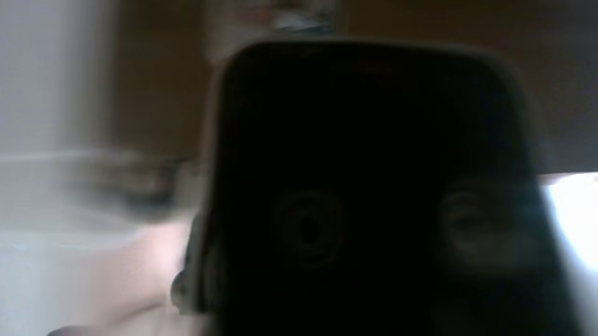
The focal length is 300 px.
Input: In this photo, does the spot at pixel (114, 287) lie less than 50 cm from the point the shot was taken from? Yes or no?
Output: yes
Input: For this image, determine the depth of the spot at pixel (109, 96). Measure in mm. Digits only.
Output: 185
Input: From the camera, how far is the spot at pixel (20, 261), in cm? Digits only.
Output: 23
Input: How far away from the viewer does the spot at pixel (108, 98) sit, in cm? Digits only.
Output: 18
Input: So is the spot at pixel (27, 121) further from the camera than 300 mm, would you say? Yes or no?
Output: no
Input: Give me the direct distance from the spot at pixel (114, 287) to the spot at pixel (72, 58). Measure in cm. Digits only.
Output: 17
